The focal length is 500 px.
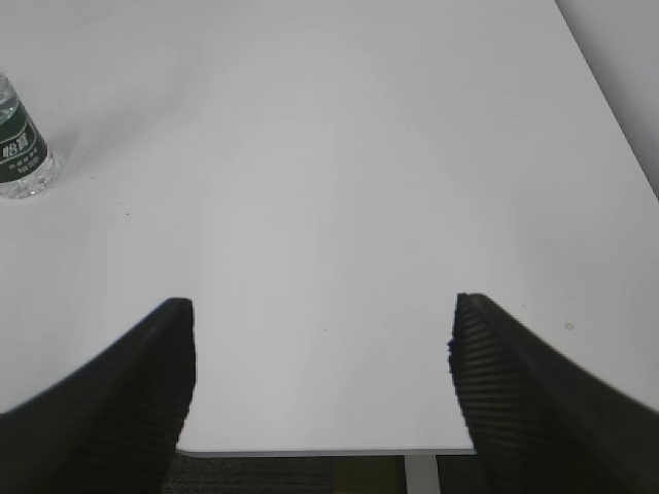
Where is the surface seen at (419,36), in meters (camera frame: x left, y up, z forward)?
(-0.105, 0.230, 0.609)

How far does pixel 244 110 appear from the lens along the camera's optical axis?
52.1 cm

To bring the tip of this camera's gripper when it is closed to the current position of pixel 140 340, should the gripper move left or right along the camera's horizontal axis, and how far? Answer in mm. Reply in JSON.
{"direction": "left", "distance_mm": 35}

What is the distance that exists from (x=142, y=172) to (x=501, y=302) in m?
0.334

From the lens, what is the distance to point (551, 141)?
0.509 meters

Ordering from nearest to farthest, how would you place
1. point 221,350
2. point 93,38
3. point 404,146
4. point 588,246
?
point 221,350, point 588,246, point 404,146, point 93,38

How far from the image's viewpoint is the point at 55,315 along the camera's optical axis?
38.0 cm

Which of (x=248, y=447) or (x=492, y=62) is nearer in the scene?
(x=248, y=447)

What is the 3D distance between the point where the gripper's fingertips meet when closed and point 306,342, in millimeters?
260

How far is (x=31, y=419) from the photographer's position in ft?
0.236

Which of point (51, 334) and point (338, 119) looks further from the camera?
point (338, 119)

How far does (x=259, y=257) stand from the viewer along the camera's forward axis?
16.37 inches

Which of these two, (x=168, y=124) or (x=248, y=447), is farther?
(x=168, y=124)

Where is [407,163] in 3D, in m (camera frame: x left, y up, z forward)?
(-0.072, 0.063, 0.485)

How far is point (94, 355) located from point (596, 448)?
0.367 metres

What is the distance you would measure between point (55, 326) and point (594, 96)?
0.564 m

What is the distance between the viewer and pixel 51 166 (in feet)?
1.472

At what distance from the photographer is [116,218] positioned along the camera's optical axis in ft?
1.425

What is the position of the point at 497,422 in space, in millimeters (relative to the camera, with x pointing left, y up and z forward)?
(-31, -37, 96)

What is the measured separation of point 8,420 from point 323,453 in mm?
290

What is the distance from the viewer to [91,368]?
86mm

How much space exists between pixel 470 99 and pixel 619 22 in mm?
203

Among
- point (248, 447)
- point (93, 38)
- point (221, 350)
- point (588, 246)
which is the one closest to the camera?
point (248, 447)

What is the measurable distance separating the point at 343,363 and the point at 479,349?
0.894ft

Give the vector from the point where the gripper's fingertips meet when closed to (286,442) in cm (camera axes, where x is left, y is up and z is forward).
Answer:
(2.8, -11.5, 21.2)

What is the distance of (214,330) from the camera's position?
37.7cm

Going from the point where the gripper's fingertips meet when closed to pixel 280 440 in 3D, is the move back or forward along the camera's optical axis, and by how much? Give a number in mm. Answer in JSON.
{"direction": "forward", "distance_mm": 212}
